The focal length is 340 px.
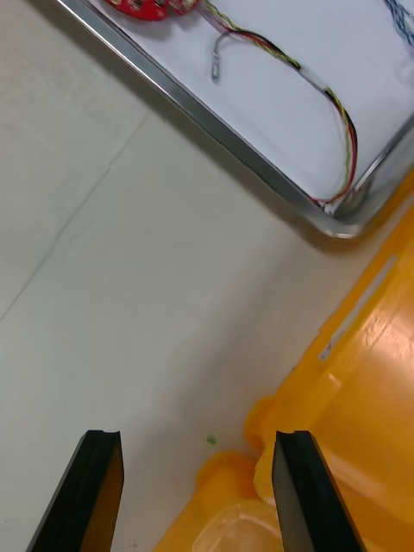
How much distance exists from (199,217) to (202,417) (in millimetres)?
160

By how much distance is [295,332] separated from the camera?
276 mm

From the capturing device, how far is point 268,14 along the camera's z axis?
25.3 centimetres

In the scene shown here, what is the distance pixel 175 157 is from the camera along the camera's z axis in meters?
0.257

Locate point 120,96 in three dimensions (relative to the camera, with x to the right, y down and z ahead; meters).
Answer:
(-0.059, -0.133, 0.250)

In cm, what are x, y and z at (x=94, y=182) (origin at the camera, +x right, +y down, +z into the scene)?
(-7.9, -7.0, 25.4)

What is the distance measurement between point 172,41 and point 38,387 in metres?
0.281

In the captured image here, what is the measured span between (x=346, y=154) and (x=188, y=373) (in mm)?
213

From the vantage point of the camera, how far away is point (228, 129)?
24.7 centimetres

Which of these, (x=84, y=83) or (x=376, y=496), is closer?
(x=84, y=83)

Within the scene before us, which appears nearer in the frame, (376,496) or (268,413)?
(268,413)

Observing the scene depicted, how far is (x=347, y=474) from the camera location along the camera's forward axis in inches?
11.37

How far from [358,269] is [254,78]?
170 mm

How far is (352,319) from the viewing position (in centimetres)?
22.7

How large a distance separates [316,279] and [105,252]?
0.547 ft

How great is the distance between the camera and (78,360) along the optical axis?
0.262 m

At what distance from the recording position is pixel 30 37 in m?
0.242

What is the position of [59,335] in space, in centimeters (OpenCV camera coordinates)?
(-10.7, 4.6, 25.9)

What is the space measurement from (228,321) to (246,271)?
0.042 meters

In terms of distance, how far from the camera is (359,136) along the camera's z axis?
26.6 centimetres

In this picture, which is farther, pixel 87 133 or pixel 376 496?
pixel 376 496
